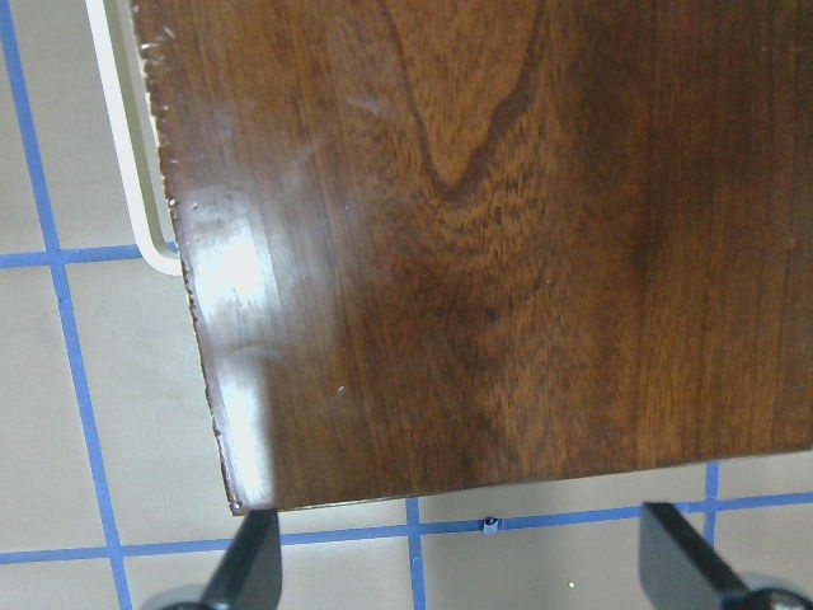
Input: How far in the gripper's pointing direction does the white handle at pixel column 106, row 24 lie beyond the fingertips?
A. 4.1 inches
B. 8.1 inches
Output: A
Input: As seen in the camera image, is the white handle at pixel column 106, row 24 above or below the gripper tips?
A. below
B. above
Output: B
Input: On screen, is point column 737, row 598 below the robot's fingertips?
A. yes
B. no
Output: A
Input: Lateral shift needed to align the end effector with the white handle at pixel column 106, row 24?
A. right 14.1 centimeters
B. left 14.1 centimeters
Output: B
